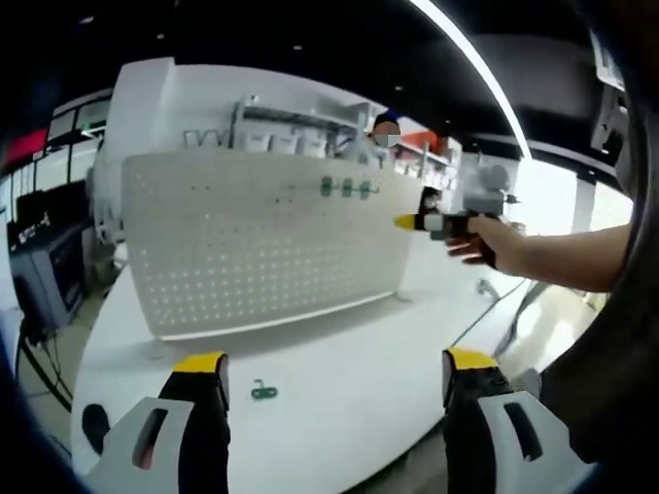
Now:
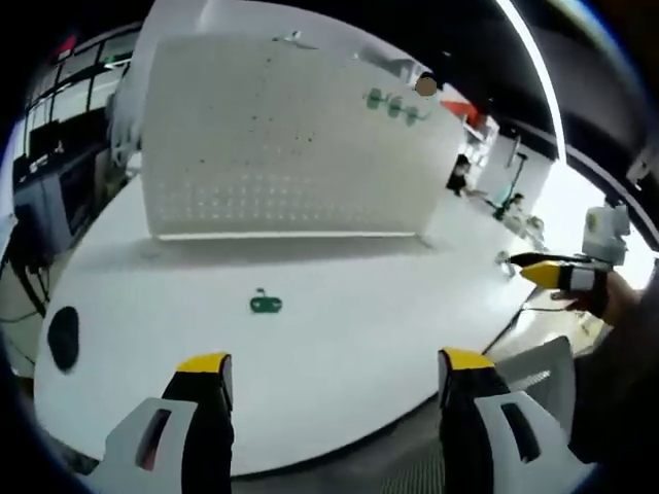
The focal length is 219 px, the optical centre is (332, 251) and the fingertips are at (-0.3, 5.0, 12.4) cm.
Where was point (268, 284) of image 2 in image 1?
[264, 374]
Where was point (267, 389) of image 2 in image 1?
[275, 458]
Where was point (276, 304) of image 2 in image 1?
[272, 391]
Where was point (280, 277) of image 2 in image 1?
[274, 365]
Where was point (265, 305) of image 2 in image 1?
[263, 393]
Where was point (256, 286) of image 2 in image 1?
[254, 378]
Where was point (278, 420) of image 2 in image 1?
[287, 478]
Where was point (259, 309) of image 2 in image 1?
[259, 396]
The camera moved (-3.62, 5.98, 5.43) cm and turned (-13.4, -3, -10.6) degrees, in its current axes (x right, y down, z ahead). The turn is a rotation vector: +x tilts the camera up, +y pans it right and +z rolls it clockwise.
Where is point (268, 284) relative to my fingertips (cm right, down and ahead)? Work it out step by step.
In image 1: (264, 374)
Lens distortion: too large to triangulate
Depth ≈ 32.7 cm
Right of the camera ≈ -9.9 cm
Down from the camera ≈ 5.1 cm
From the fingertips = (right, down, depth) − fingertips = (-9.9, 5.1, 32.7) − (-0.3, 5.0, 12.4) = (-9.6, 0.1, 20.3) cm
If I closed now, would that point be between the fingertips? no
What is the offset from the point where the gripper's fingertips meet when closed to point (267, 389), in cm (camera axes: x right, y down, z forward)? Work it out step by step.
In image 1: (275, 458)
Lens distortion: too large to triangulate
Depth ≈ 19.6 cm
Right of the camera ≈ -7.1 cm
Down from the camera ≈ 15.0 cm
From the fingertips = (right, down, depth) − fingertips = (-7.1, 15.0, 19.6) − (-0.3, 5.0, 12.4) = (-6.8, 10.0, 7.2) cm
If I closed now, would that point be between the fingertips? no
